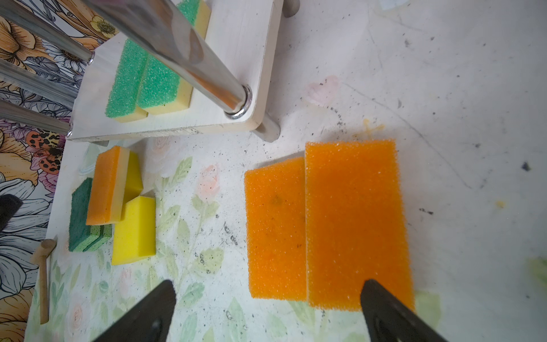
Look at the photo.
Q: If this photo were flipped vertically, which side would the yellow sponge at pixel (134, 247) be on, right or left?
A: left
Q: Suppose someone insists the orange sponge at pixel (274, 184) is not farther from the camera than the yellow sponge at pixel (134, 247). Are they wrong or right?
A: right
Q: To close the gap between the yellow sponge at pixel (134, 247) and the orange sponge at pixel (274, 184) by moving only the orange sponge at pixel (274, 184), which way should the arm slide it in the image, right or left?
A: left
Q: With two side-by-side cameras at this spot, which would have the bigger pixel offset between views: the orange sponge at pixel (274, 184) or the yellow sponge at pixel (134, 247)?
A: the orange sponge
